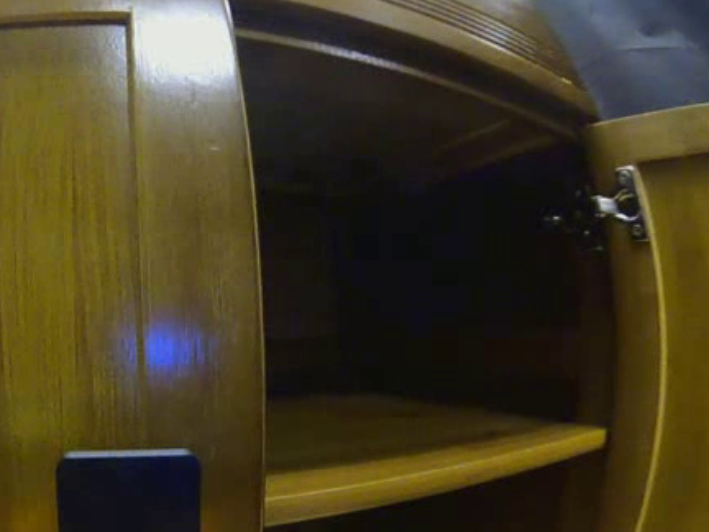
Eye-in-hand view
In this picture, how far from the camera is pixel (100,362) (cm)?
12.3
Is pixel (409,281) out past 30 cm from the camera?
yes
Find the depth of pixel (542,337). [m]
0.354
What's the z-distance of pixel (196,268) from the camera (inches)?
5.5
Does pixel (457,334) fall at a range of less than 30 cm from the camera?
no
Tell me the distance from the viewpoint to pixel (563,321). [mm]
338
